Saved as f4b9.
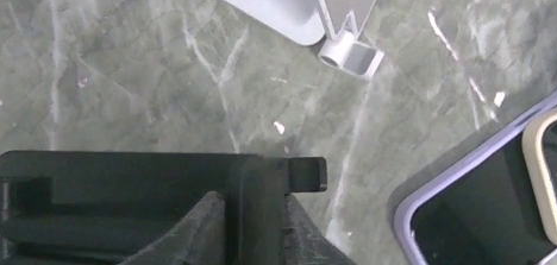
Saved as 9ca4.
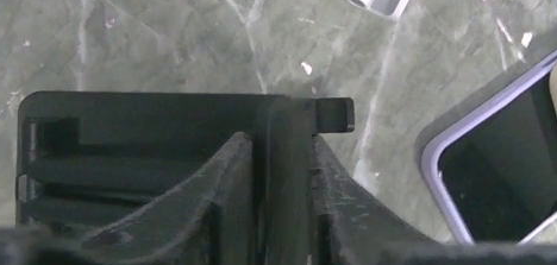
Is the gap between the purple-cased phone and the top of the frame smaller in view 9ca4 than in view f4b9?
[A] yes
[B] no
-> A
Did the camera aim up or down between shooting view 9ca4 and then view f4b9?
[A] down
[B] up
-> B
